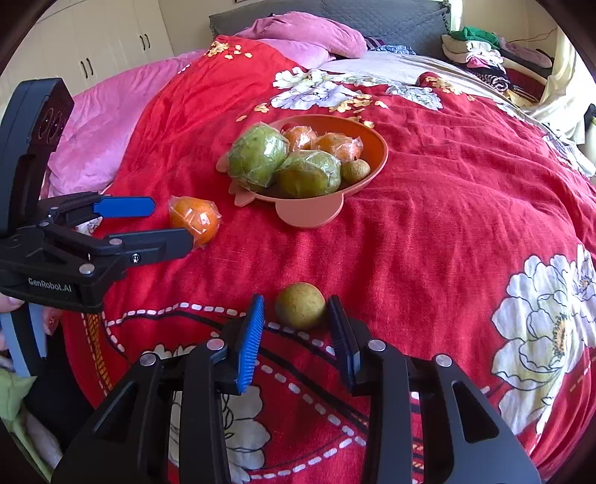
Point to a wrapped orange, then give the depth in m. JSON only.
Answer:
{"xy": [196, 220], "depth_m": 0.152}

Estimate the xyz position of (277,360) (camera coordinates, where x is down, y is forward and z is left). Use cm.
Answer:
(6.2, 11.1, 1.0)

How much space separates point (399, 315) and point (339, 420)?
0.203 ft

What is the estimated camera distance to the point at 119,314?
0.134 m

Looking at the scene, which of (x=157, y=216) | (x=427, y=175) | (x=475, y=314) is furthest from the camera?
(x=157, y=216)

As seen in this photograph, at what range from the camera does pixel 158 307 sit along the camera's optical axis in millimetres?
141

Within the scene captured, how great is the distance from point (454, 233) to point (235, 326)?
0.454ft

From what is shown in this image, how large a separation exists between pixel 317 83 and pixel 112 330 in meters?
0.527

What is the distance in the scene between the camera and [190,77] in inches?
12.23

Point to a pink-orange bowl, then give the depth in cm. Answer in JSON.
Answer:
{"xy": [378, 148], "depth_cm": 17.6}

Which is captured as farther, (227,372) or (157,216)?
(157,216)

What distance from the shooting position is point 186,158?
25.7cm

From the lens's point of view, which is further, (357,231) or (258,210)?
(258,210)

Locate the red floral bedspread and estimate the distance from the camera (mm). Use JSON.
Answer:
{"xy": [465, 208], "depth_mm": 129}

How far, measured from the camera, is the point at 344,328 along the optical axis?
0.285ft

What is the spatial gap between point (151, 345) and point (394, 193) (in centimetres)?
20.3

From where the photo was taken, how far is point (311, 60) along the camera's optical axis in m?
0.551

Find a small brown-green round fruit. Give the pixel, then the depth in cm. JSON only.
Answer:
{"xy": [301, 305], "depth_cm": 10.9}

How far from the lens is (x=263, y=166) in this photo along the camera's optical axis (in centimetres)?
16.3

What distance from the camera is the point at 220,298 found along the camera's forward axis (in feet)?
0.449

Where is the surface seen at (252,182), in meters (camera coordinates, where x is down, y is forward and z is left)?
(-0.047, 0.167, 0.033)
